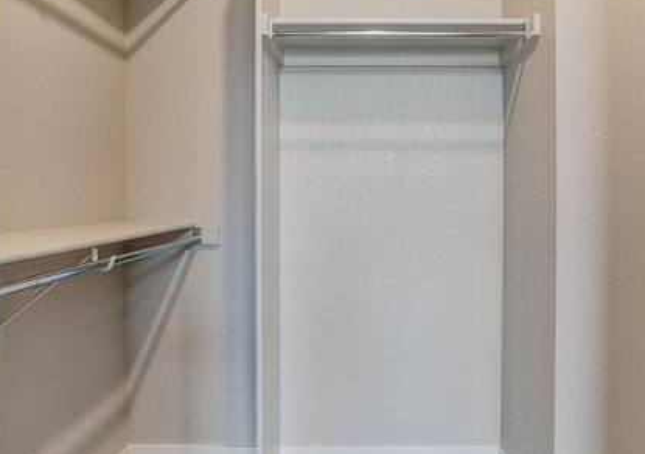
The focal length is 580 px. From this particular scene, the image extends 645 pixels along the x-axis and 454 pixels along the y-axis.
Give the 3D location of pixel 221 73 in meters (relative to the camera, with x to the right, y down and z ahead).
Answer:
(-0.35, -0.54, 2.11)

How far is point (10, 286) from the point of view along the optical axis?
3.61 ft

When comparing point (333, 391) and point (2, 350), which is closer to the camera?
point (2, 350)

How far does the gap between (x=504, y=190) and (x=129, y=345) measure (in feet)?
4.70

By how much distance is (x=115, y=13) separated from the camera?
2.04m

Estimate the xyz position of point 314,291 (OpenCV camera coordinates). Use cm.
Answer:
(-2, 23, 208)

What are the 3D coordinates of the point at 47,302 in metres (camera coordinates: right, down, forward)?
(-0.72, 0.20, 1.62)

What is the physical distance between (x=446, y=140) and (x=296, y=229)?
24.3 inches

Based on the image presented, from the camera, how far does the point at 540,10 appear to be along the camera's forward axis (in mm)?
1565

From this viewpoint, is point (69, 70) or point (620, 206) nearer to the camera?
point (620, 206)

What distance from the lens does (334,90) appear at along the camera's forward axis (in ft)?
6.74

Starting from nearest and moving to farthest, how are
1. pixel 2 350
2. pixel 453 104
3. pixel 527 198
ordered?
pixel 2 350 → pixel 527 198 → pixel 453 104

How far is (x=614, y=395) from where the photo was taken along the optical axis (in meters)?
1.44

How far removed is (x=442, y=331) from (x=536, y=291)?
0.51m

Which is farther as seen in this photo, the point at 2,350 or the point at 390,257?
the point at 390,257

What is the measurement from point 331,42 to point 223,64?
42 cm

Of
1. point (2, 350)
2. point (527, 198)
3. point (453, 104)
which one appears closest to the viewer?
point (2, 350)

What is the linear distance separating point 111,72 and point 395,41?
944 mm

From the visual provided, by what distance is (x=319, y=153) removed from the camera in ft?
6.79

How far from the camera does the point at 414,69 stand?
79.6 inches

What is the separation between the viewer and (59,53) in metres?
1.70

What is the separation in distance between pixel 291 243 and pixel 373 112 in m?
0.54

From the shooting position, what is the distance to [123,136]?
2126 mm
